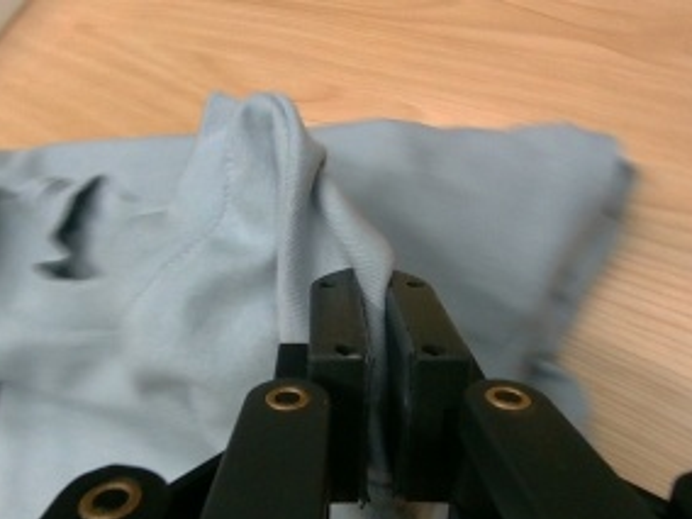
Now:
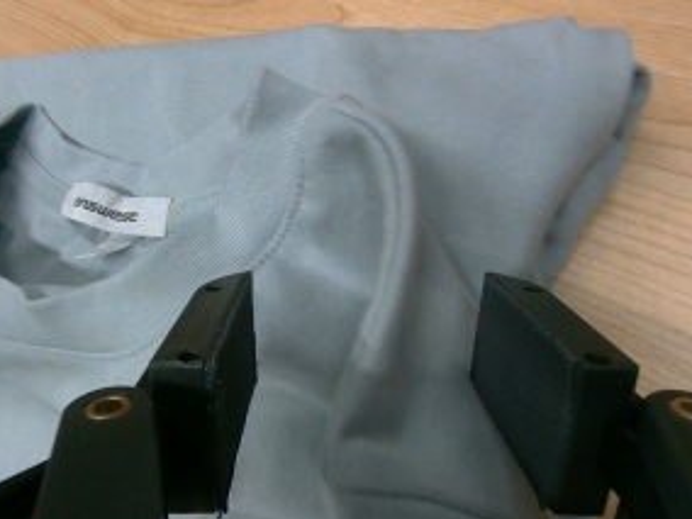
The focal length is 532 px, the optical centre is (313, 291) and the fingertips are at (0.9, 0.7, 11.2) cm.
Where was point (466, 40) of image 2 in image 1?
[492, 136]
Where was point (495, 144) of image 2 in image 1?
[510, 216]
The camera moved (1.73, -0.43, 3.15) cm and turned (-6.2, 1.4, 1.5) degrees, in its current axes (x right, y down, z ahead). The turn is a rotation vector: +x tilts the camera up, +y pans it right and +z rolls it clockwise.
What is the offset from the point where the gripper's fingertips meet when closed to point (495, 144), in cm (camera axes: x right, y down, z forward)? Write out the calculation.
Same point in image 1: (510, 216)
Lens distortion: small
Without the rotation = (510, 216) rotated by (6.2, -1.4, -1.5) degrees = (497, 152)
Shift in y = 152 - 144 = 8 px, too small to triangulate
Depth by eye ≈ 13.0 cm
Right of the camera = (x - centre x) · depth / focal length = (495 - 313) · 13.0 / 532 = 4.4 cm
Down from the camera = (y - centre y) · depth / focal length = (144 - 291) · 13.0 / 532 = -3.6 cm
From the fingertips = (right, down, depth) - fingertips = (4.4, -3.6, 13.0) - (0.9, 0.7, 11.2) = (3.5, -4.3, 1.8) cm
If I closed now, would that point be between the fingertips? no
